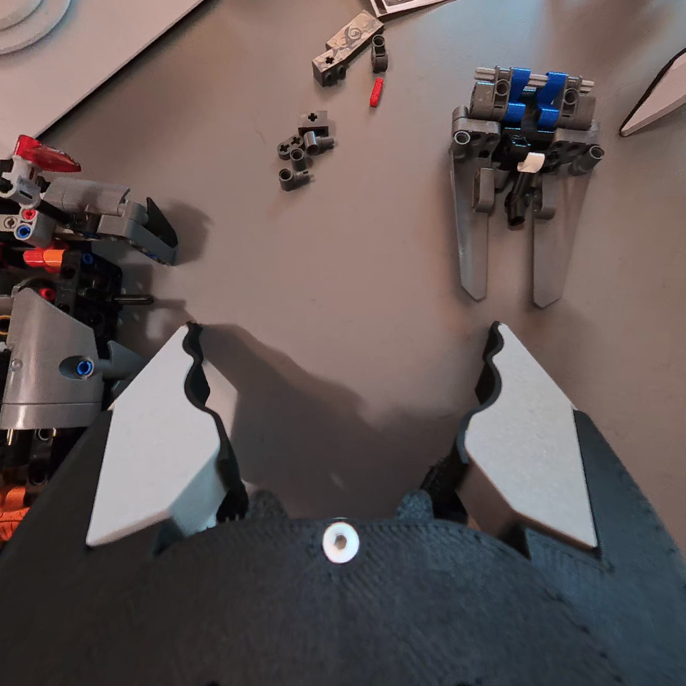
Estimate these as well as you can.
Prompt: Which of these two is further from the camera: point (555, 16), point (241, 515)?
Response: Point (555, 16).

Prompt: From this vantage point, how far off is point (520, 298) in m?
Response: 0.145 m.

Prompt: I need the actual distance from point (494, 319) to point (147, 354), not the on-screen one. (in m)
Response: 0.173 m.

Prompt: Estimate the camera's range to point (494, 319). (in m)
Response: 0.143 m.

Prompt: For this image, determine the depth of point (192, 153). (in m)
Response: 0.158 m.

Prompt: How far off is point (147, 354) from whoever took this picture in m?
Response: 0.142 m.

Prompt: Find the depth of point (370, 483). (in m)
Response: 0.132 m.

